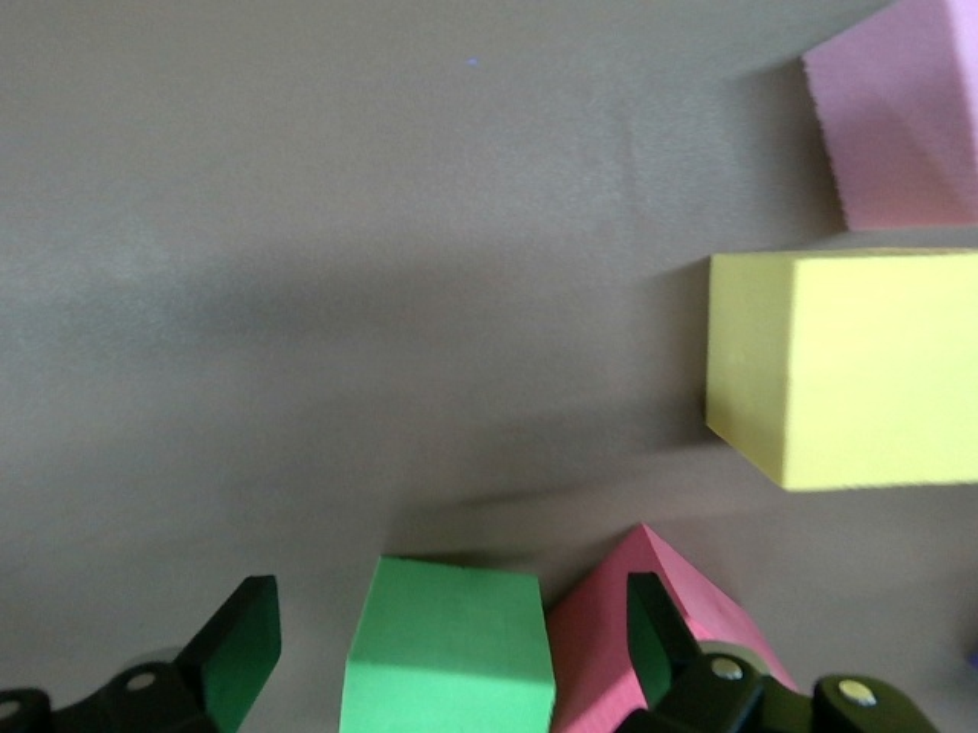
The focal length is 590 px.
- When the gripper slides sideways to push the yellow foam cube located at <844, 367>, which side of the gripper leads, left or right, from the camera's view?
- right
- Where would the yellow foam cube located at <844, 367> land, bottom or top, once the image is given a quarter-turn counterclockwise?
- top
